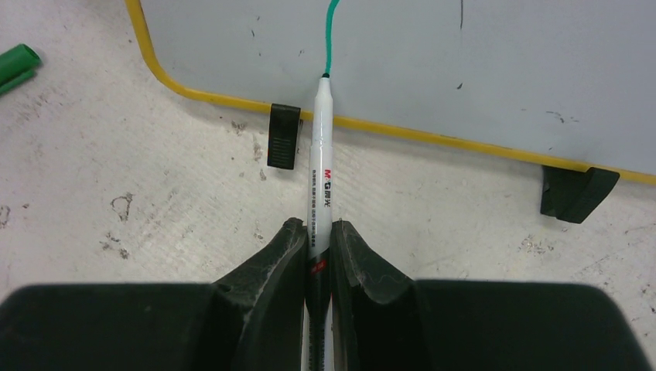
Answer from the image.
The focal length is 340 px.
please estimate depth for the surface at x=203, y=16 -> ~13.1 cm
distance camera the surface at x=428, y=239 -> ~18.1 cm
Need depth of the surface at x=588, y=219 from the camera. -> ~18.6 cm
